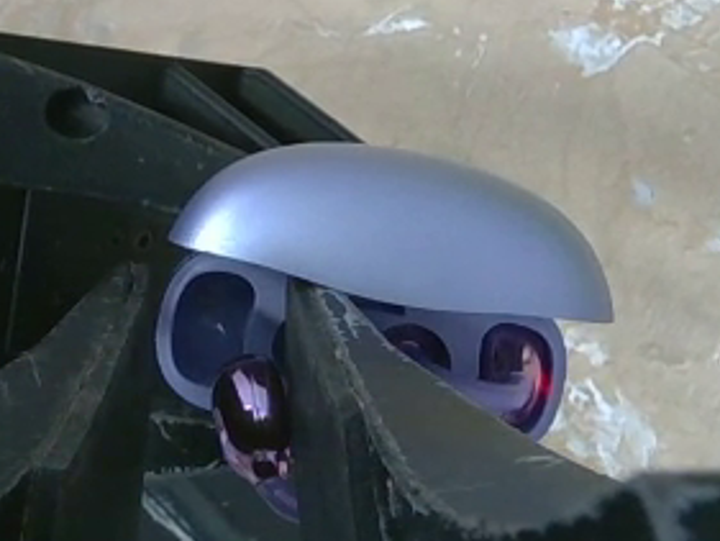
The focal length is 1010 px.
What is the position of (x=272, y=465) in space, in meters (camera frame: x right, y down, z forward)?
(-0.013, 0.028, 0.148)

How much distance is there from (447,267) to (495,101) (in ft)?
0.714

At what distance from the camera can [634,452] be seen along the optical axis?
329 mm

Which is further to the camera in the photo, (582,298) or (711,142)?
(711,142)

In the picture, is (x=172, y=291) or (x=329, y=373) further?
(x=172, y=291)

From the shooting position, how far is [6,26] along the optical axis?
0.463 meters

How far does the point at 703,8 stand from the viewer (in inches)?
11.98

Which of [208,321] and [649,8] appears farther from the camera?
[649,8]

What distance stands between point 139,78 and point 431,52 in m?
0.185

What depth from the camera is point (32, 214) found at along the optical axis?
0.171m

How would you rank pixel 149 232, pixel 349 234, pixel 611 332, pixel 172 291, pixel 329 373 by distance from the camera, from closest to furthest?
pixel 329 373 < pixel 349 234 < pixel 172 291 < pixel 149 232 < pixel 611 332

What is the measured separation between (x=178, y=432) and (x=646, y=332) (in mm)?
197

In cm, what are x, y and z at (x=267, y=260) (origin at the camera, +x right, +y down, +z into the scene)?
(-1.2, -0.1, 13.2)

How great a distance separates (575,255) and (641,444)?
0.203m

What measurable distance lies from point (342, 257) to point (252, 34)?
0.903ft

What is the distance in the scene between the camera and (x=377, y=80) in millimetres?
361

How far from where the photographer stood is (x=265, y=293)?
153 mm

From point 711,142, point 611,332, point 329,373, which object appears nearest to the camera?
point 329,373

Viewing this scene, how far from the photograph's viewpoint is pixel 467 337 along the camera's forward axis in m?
0.155

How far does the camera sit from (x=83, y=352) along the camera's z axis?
104 millimetres

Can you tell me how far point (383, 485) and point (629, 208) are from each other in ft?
0.859

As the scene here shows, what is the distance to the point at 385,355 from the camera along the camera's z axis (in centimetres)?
10.8

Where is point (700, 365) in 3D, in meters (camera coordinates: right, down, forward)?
(0.099, 0.027, 0.316)
